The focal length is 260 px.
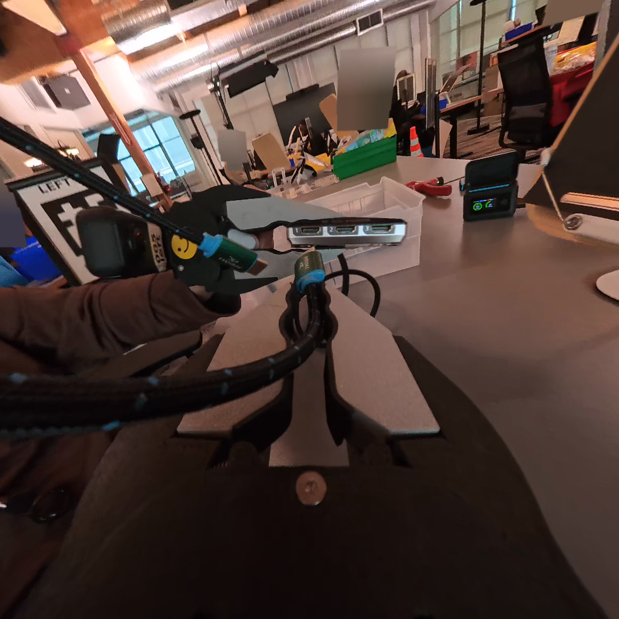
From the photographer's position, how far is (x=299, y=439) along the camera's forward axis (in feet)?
0.757

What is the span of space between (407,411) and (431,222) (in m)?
0.538

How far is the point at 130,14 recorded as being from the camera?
10.400 feet

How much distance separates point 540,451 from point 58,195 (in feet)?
3.385

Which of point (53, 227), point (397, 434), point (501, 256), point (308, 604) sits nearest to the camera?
point (308, 604)

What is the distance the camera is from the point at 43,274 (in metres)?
1.511

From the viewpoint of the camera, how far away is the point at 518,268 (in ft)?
1.068

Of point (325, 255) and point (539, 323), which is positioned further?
point (539, 323)

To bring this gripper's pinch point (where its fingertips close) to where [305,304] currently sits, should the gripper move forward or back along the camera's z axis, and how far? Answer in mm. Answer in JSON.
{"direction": "forward", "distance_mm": 264}

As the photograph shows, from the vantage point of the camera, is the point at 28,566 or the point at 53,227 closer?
the point at 28,566

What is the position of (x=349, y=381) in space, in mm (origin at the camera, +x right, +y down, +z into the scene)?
(12, 21, 77)

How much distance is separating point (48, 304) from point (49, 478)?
23.1 centimetres

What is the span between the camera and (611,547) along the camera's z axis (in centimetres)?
13.2

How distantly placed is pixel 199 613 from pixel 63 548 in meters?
0.029

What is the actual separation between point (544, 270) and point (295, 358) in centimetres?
36.7

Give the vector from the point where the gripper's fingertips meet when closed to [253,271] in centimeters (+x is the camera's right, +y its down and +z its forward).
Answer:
(-4.1, -1.4, 3.8)

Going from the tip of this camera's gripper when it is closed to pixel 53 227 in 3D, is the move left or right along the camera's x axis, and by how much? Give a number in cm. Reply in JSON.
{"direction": "left", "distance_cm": 66.4}

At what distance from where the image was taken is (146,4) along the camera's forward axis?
314.7cm

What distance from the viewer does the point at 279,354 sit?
0.081 m

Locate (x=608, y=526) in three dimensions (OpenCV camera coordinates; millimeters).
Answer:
(158, 115, 137)

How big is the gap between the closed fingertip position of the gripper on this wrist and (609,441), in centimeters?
21.5

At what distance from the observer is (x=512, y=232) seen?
0.398 metres

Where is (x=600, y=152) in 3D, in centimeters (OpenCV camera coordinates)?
(22.8, -12.2, 20.3)

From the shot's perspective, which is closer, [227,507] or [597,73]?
[227,507]

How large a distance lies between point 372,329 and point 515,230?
0.441 metres

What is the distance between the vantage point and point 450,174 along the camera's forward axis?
28.99 inches

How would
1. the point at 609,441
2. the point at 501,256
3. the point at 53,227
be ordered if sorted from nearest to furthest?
1. the point at 609,441
2. the point at 501,256
3. the point at 53,227
